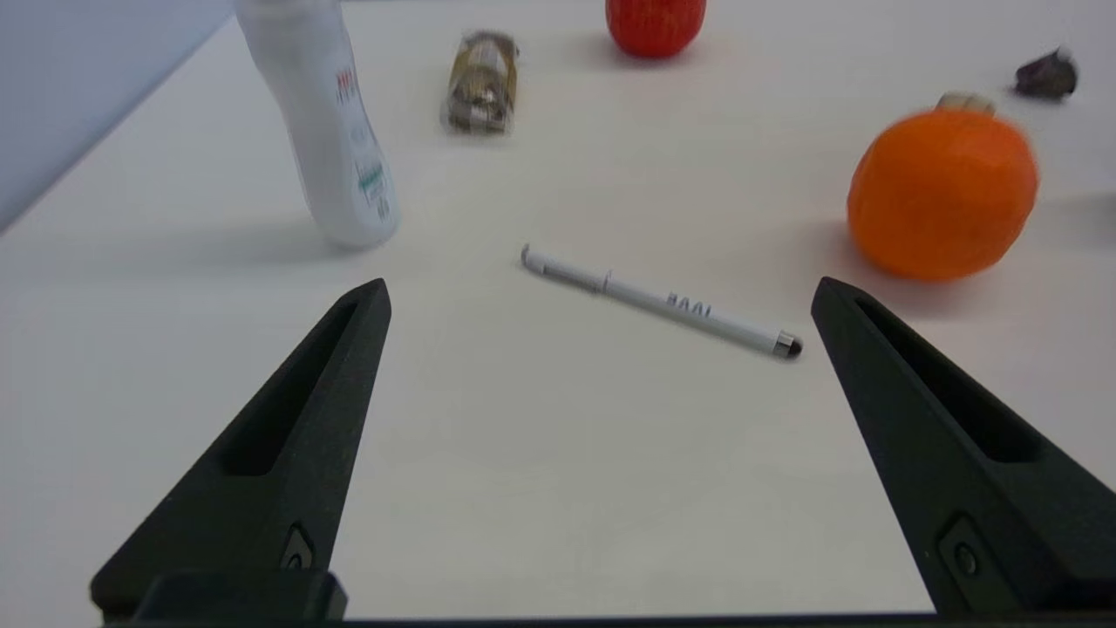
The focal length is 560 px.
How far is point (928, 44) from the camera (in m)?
0.46
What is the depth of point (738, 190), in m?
0.32
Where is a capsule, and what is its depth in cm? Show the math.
Location: (1045, 75)
Endpoints: (1035, 59), (1057, 102)
Size in pixels = sqrt((1057 - 1035)^2 + (102 - 59)^2) = 48 px
Real size ≈ 3.4 cm
Distance = focal length * real size / size in pixels = 560 * 3.4 / 48 = 39.7 cm
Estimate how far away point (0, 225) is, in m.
0.32
